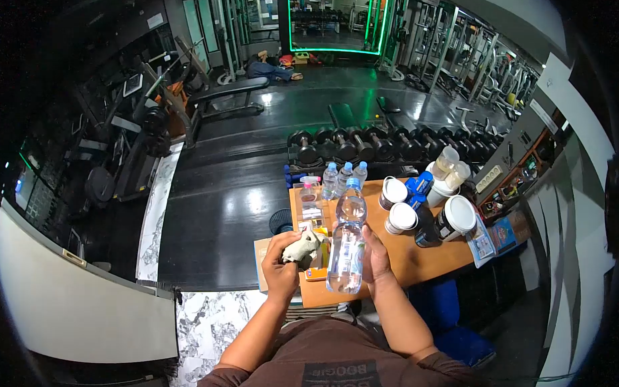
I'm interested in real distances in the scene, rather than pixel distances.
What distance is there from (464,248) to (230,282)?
1.688 metres

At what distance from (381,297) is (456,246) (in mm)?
839

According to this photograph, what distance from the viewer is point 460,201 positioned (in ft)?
2.652

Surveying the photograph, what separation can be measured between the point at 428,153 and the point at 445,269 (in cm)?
72.2

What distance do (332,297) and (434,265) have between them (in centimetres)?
56.6

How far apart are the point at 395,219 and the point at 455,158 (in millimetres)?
416

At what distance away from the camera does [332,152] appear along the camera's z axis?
43.78 inches

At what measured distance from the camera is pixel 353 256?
1.171 ft

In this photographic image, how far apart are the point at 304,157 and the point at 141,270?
195.4 centimetres

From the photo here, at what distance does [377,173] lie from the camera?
189.0 centimetres

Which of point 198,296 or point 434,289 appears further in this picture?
point 198,296

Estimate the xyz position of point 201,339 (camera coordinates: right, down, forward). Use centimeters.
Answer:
(-88.4, 117.2, 118.7)

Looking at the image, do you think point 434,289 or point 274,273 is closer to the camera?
point 274,273

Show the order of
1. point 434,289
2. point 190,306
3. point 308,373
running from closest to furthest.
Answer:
point 308,373, point 434,289, point 190,306

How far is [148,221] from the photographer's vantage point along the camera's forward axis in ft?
5.896

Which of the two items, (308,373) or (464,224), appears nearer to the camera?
(308,373)

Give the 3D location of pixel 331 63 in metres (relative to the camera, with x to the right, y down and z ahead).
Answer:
(0.432, -2.558, 3.421)

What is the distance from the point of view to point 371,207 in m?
1.080

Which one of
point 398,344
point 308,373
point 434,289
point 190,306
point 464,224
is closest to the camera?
point 308,373

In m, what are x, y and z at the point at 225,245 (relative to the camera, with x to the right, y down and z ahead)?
(-0.770, 0.463, 1.720)

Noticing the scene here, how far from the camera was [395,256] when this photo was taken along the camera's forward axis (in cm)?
89.4

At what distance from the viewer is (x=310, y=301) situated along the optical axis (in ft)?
2.564

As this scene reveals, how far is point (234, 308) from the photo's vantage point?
1.363 meters
